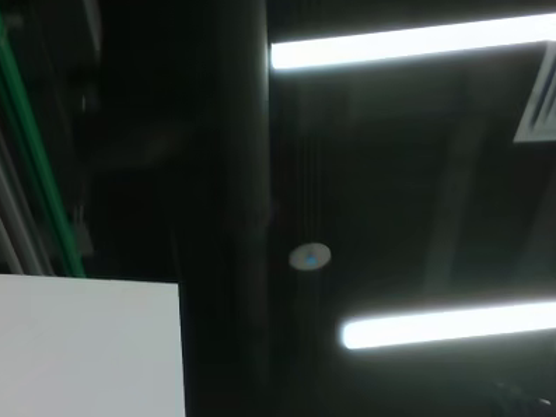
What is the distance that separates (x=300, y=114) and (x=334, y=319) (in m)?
1.468

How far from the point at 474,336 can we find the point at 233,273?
4.329ft

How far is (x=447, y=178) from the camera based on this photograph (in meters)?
3.309

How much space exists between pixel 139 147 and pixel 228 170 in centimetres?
32.9

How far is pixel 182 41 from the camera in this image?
253.2 centimetres

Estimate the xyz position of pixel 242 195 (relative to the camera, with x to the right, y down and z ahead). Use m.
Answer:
(-0.127, -0.048, 3.082)

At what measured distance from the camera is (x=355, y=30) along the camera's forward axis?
2.693m

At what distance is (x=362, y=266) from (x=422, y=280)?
312mm

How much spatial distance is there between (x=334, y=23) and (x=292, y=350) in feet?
6.491

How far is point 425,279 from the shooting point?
390.6 centimetres

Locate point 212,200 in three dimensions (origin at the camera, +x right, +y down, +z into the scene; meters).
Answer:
(-0.241, -0.028, 3.109)

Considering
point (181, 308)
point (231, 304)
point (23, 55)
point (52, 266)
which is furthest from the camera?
point (231, 304)

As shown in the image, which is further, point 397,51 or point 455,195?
point 455,195

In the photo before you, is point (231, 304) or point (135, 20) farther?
point (231, 304)

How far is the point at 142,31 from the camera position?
2497 mm

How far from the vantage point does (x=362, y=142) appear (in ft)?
10.329

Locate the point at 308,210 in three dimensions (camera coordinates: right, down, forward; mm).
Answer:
(126, 9, 3490)

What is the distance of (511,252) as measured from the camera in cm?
369.6

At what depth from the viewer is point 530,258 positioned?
3719 millimetres

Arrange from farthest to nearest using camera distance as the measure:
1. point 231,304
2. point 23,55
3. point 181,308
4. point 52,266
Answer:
point 231,304
point 52,266
point 23,55
point 181,308

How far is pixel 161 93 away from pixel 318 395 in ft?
6.275

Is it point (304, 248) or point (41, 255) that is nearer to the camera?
point (41, 255)

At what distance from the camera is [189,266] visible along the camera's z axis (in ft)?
11.263
